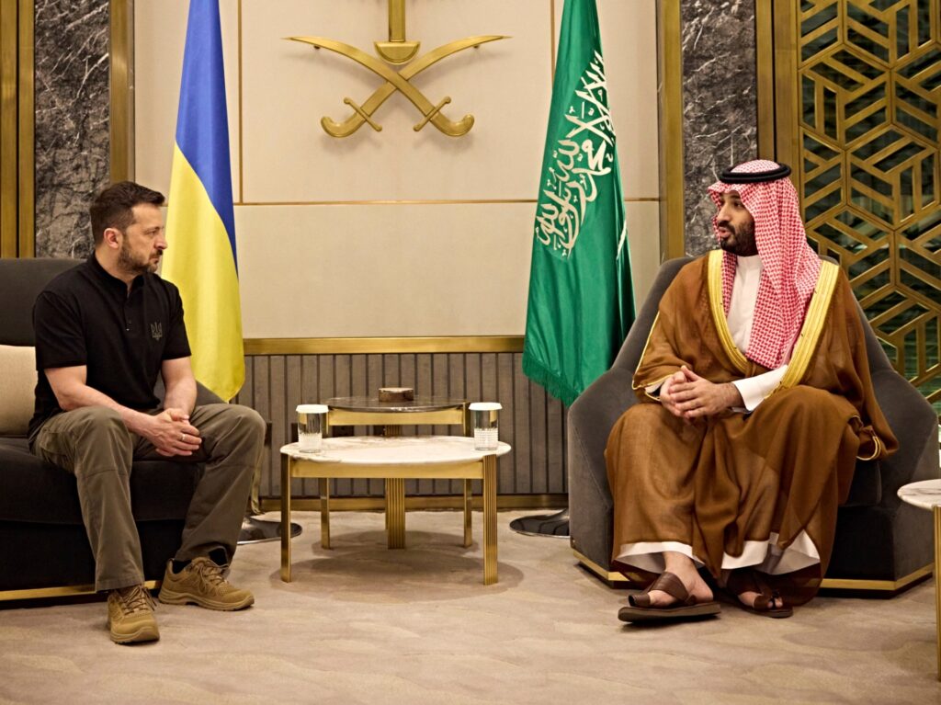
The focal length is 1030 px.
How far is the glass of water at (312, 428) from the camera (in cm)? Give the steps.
Edge pixels: (312, 404), (312, 453)
Physical span ≈ 15.4 cm
Span in the image = 453 − 404 = 49 px
Depth = focal length × physical span ÷ span in the image = 1030 × 15.4 ÷ 49 = 323.7 cm
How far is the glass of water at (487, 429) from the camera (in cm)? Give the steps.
Edge pixels: (485, 401), (485, 450)
Physical span ≈ 15.0 cm
Span in the image = 450 − 401 = 49 px
Depth = focal length × physical span ÷ span in the image = 1030 × 15.0 ÷ 49 = 315.3 cm
